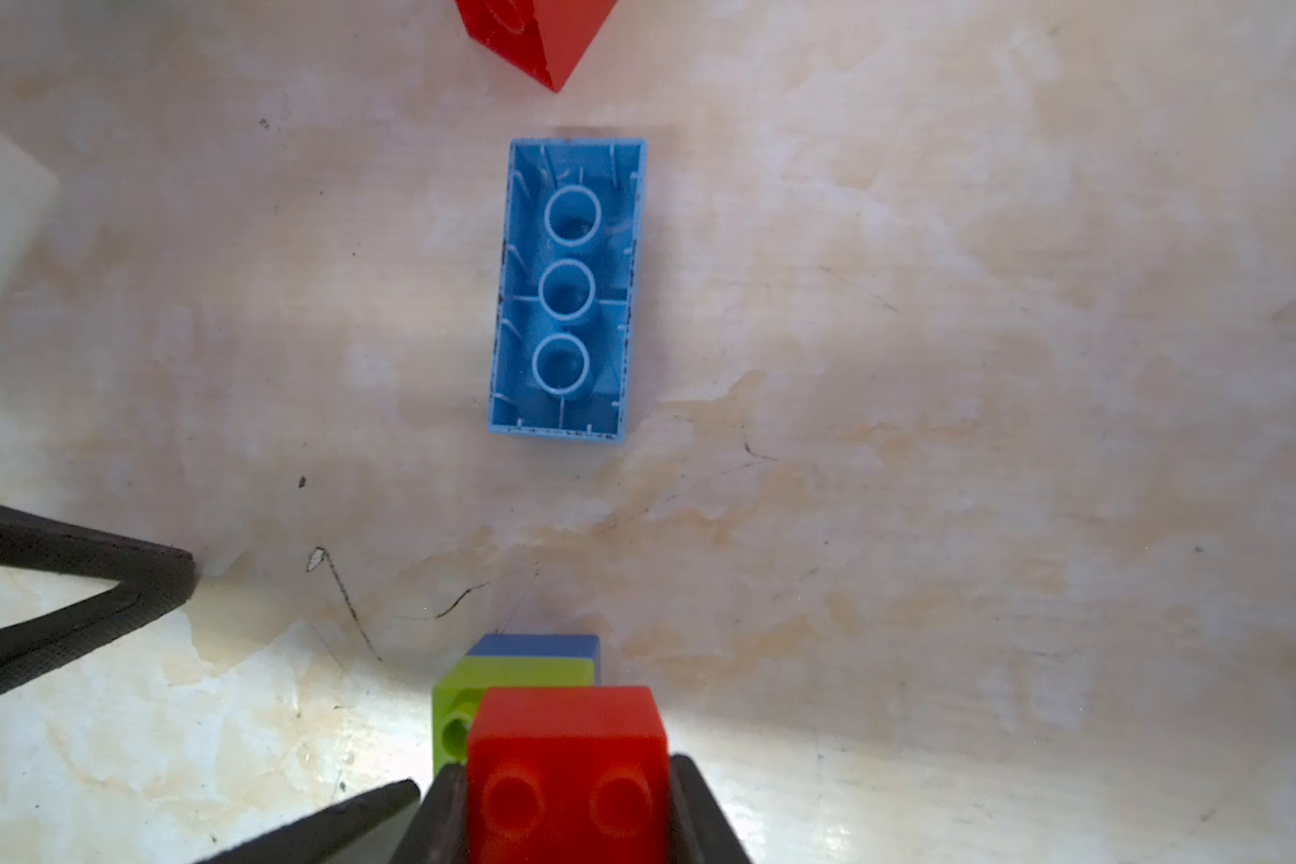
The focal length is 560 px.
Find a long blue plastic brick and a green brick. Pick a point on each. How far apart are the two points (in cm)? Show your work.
Long blue plastic brick: at (576, 183), depth: about 13.4 cm
Green brick: at (466, 684), depth: about 11.8 cm
Difference in the image plane: about 10.9 cm
Depth difference = 13.4 - 11.8 = 1.6 cm
Total distance = sqrt(difference in the image plane^2 + depth difference^2) = sqrt(10.9^2 + 1.6^2) = 11.0 cm
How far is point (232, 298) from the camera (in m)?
0.166
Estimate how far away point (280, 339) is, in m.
0.163
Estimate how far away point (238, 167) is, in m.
0.167
